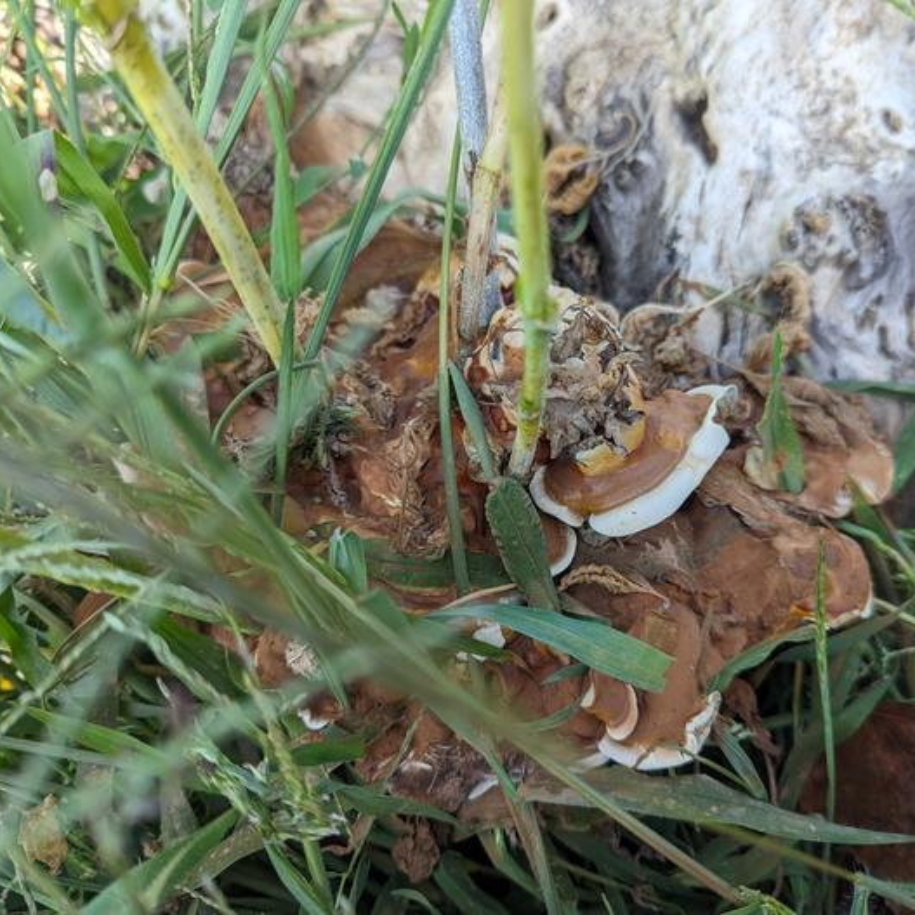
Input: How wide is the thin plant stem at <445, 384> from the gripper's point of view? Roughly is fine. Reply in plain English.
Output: Best guess: 3mm.
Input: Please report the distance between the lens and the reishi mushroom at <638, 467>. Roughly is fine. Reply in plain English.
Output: The depth is 379mm.
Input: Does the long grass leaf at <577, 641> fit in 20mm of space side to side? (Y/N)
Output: Y.
